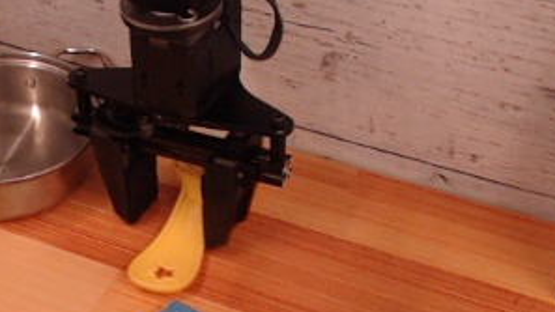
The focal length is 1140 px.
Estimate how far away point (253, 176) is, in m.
0.471
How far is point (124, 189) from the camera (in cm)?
50.2
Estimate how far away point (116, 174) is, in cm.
49.7
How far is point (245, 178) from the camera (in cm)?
47.3
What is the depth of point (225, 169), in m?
0.463
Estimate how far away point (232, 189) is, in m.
0.469
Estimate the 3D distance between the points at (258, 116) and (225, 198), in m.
0.038
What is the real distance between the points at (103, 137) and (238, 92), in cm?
6.0
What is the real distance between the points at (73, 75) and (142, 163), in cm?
5.1
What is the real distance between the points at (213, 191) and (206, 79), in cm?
4.7
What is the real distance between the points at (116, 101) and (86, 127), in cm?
3.0
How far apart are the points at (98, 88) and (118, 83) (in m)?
0.009
